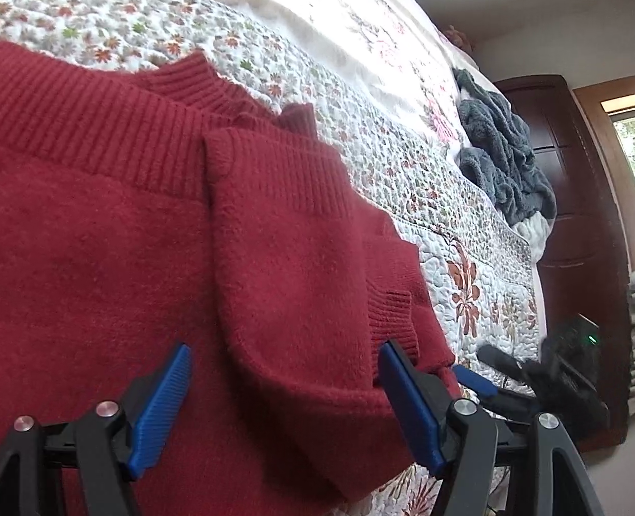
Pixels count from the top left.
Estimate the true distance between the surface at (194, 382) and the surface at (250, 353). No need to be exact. 3 cm
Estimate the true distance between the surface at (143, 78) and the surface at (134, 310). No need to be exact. 15 cm
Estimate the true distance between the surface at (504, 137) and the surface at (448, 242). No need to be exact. 65 cm
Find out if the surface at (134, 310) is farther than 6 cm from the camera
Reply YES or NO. YES
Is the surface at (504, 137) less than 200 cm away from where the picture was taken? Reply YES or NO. YES
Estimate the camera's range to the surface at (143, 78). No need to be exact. 16 cm
